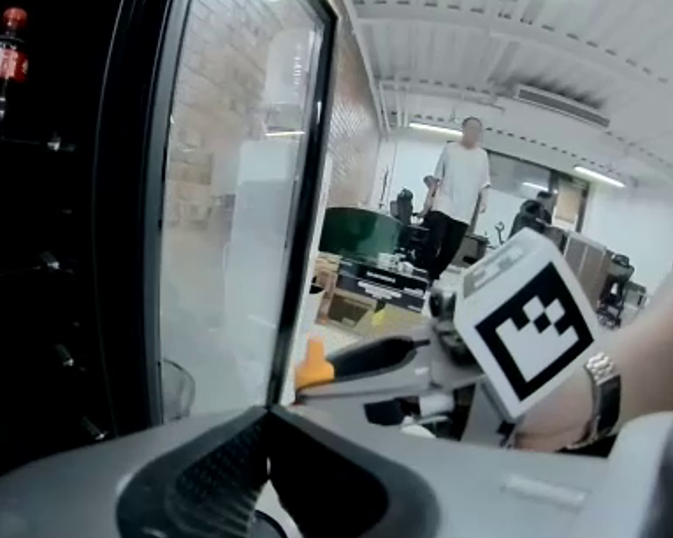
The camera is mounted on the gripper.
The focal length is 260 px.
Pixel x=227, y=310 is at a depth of 39.0 centimetres.
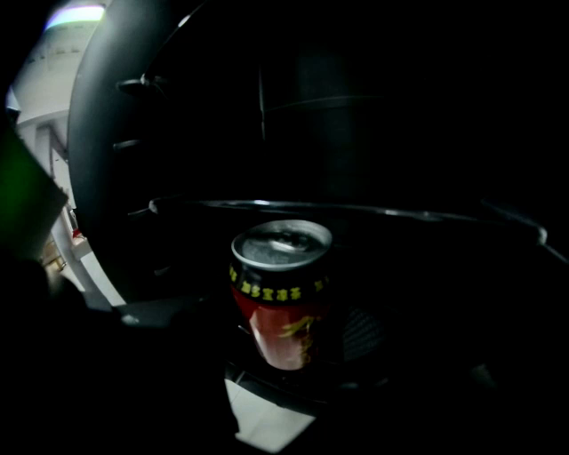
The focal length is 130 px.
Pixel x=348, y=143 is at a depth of 21.8 centimetres.
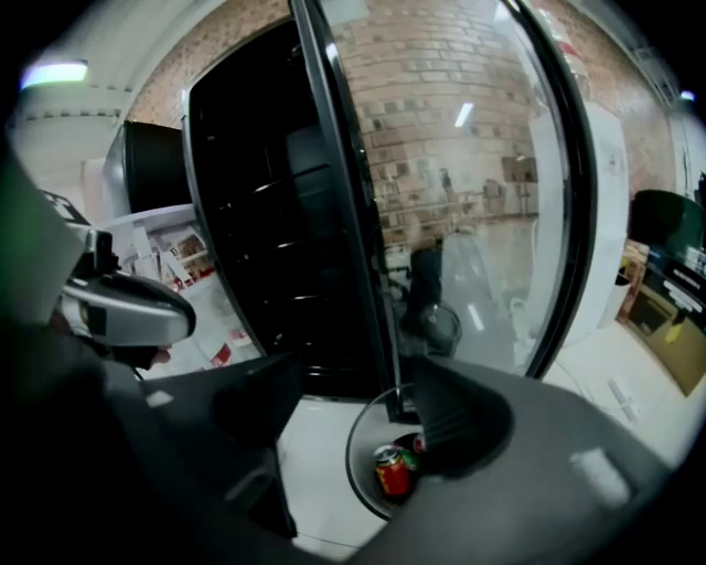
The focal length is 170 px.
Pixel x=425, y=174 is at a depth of 53.4 centimetres.
